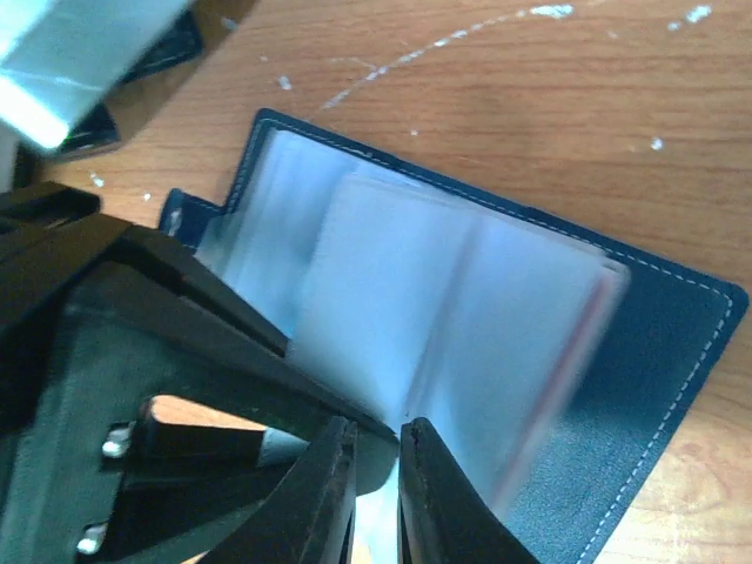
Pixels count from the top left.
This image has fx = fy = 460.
fingertips → the card holder at (677, 317) = 8.4 cm
